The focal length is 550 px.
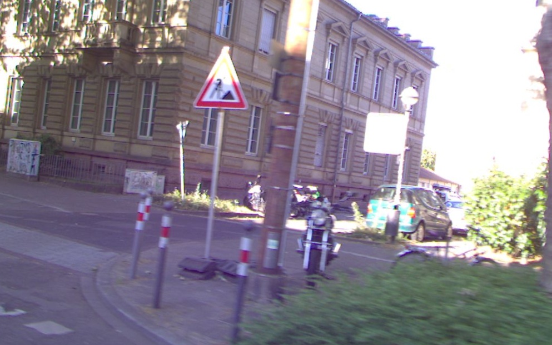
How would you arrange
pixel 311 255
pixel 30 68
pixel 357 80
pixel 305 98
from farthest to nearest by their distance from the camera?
pixel 357 80 → pixel 30 68 → pixel 311 255 → pixel 305 98

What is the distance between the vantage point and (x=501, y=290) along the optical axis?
16.8 ft

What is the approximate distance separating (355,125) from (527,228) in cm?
2005

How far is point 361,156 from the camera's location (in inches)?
1266

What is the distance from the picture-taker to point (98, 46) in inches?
868

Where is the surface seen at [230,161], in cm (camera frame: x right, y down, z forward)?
(-190, -43, 2325)

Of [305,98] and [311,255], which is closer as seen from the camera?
[305,98]

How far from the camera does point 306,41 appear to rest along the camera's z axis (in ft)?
20.6

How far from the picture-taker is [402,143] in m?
13.2

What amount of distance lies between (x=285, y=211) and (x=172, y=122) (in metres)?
15.2

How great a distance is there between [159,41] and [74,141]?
6.05 m

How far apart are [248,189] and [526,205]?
1519 centimetres

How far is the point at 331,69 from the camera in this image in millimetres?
29325

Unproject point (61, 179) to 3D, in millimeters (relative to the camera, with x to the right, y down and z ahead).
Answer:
(-8098, 254, 21289)

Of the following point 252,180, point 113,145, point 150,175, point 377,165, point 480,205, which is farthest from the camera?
point 377,165

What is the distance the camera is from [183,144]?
21.0 m

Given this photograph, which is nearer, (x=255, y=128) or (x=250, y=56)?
(x=250, y=56)

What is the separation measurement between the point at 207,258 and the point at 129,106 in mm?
14271

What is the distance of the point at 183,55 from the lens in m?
20.8

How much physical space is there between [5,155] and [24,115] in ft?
16.2

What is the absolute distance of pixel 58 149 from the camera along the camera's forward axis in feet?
79.7

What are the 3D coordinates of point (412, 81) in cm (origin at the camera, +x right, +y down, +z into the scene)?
(928, -594, 3678)
